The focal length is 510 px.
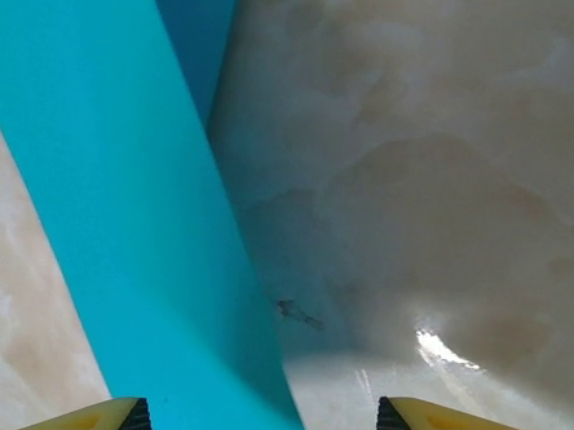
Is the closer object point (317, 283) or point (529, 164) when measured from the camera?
point (529, 164)

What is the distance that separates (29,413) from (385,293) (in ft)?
0.567

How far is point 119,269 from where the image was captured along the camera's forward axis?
0.466ft

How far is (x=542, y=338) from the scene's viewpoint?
0.098 metres

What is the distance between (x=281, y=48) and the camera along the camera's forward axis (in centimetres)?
11.2

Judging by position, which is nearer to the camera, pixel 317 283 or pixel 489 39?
pixel 489 39

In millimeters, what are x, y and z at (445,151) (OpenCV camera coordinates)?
(30, -12, 100)

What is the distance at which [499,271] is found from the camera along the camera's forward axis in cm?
10.0

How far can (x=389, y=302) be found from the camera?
0.370ft

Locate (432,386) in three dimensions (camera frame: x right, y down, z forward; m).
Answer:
(0.032, 0.038, 0.112)

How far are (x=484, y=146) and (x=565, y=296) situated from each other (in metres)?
0.031

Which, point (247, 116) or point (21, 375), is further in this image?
point (21, 375)

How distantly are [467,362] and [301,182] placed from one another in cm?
5.2

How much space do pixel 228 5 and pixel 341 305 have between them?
7.3cm

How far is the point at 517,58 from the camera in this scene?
90mm

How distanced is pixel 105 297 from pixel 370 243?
85 mm

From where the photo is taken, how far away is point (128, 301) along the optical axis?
0.470 feet

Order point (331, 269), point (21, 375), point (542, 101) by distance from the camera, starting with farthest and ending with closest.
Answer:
point (21, 375) > point (331, 269) > point (542, 101)

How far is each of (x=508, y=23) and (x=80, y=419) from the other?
0.320 ft

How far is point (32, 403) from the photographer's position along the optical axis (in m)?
0.202

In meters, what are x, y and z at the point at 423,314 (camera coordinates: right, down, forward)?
(0.029, 0.021, 0.109)

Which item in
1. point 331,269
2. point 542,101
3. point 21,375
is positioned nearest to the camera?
point 542,101

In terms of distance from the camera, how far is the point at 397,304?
112 millimetres
